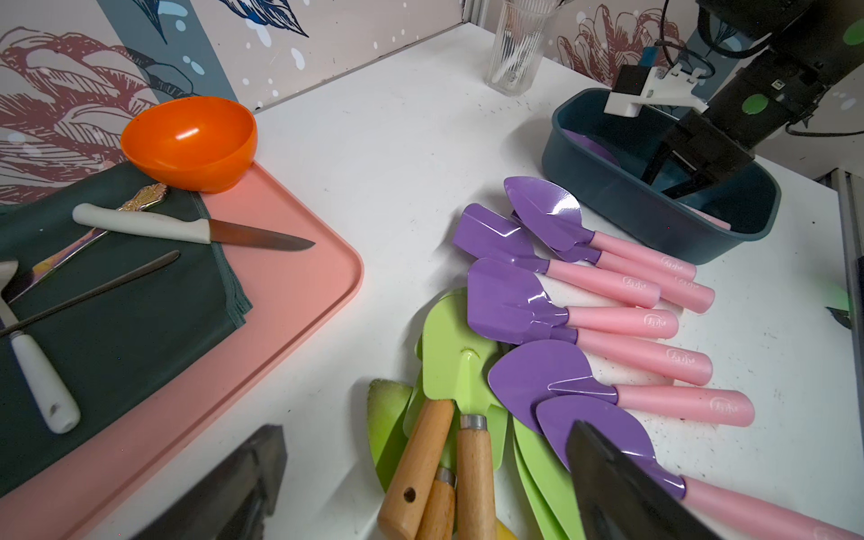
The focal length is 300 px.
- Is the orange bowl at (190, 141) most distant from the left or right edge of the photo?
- right
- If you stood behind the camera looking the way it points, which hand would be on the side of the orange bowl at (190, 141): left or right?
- left
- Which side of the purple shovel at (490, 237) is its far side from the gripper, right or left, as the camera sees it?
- right
